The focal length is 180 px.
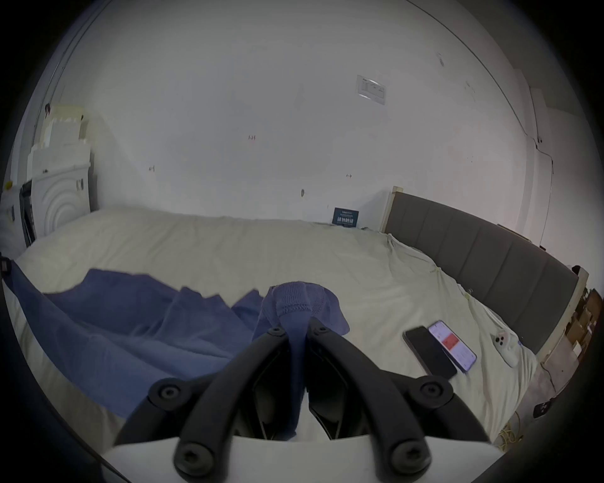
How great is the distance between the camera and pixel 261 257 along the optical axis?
0.559 m

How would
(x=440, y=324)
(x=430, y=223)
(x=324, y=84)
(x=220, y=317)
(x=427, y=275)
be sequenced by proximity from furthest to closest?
(x=324, y=84)
(x=430, y=223)
(x=427, y=275)
(x=440, y=324)
(x=220, y=317)

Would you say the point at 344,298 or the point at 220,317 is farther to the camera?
the point at 344,298

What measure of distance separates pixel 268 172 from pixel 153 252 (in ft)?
2.399

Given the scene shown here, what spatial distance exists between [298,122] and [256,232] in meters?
0.675

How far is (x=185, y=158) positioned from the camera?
0.829 metres

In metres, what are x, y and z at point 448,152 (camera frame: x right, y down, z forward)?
(1.274, -0.782, 1.080)

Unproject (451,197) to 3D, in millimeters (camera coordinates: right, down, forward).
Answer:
(1406, -419, 1263)

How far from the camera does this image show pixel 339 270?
0.560m

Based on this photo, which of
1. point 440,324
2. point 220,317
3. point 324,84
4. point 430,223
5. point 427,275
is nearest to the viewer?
point 220,317

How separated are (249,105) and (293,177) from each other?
511 mm

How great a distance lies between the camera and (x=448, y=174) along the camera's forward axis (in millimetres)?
1162

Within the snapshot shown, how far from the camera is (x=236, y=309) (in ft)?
1.063

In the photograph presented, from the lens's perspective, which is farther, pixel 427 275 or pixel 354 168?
pixel 354 168

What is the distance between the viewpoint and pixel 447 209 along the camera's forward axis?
638mm

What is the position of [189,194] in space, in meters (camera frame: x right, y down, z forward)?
(-0.674, -0.284, 0.912)

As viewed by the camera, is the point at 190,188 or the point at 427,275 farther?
the point at 190,188

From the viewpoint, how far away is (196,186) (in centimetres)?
90.6

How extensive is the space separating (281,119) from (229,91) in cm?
36.1

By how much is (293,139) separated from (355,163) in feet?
1.326

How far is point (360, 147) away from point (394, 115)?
0.387 metres

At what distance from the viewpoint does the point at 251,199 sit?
3.285 ft

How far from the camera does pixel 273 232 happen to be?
2.610 feet
